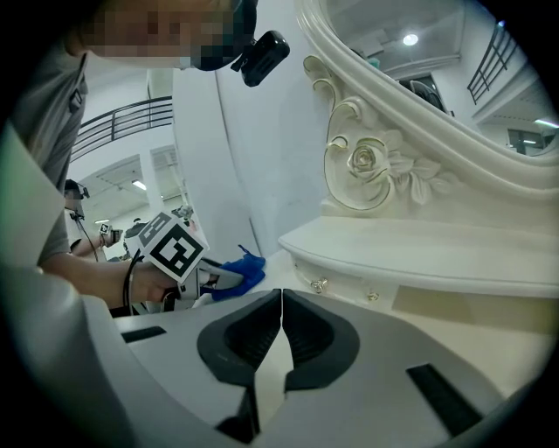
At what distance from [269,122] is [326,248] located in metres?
0.404

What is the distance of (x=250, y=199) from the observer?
624 millimetres

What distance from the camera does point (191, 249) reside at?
0.155 m

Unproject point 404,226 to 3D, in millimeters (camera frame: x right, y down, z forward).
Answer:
(177, 1, 150)

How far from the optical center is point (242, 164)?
565 millimetres

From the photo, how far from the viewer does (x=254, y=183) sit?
1.762 feet

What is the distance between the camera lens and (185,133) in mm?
470

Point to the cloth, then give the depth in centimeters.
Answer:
[252, 263], 28.0 centimeters

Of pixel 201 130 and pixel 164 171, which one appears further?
pixel 164 171

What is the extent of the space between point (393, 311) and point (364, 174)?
0.623ft

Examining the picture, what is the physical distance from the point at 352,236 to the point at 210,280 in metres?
0.228

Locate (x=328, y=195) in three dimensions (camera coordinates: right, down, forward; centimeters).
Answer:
(9.4, -5.9, 25.3)

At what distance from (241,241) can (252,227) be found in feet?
0.322

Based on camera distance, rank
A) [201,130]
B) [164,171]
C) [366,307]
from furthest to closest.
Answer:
[164,171], [201,130], [366,307]

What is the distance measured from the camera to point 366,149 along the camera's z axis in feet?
0.515

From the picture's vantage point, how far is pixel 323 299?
0.084 m

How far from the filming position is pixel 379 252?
0.119 meters

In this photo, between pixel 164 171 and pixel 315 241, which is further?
pixel 164 171
